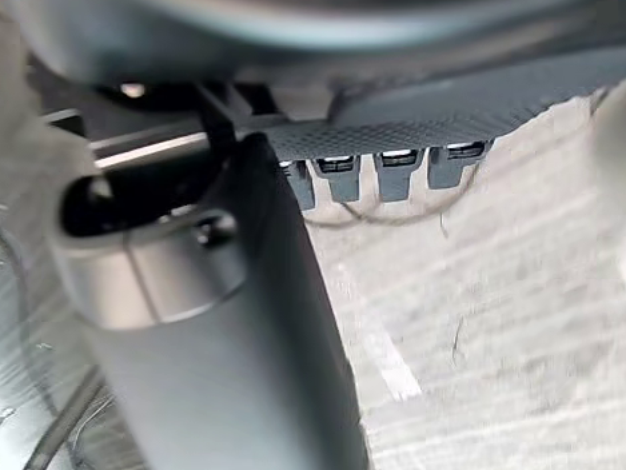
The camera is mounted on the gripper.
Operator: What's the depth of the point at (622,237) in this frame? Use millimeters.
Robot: Close to 545 mm.
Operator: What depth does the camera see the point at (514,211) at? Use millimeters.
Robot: Roughly 605 mm.
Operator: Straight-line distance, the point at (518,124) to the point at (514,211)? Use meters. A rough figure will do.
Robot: Around 0.60 m, point to point.
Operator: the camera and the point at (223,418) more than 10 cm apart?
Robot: no
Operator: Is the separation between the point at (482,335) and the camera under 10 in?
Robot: no
